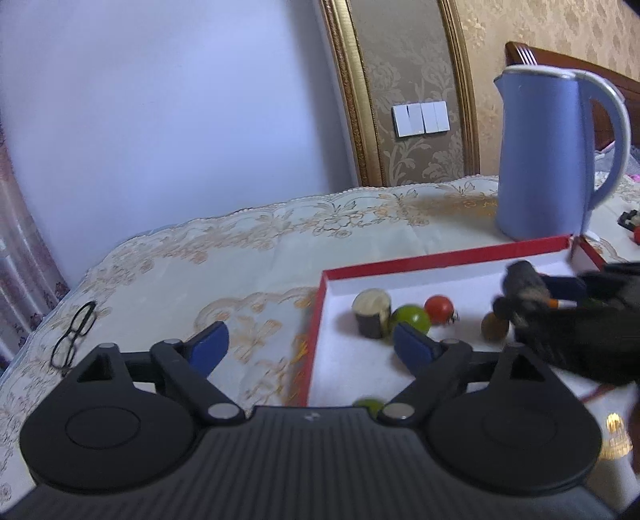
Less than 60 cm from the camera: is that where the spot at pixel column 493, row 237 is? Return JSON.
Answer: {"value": true}
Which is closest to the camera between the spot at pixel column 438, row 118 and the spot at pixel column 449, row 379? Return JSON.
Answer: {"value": "spot at pixel column 449, row 379"}
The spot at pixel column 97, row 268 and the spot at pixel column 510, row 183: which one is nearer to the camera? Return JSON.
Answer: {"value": "spot at pixel column 510, row 183"}
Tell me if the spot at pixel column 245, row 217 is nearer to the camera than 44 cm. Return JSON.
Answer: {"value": false}
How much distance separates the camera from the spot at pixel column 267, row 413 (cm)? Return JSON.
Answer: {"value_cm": 6.0}
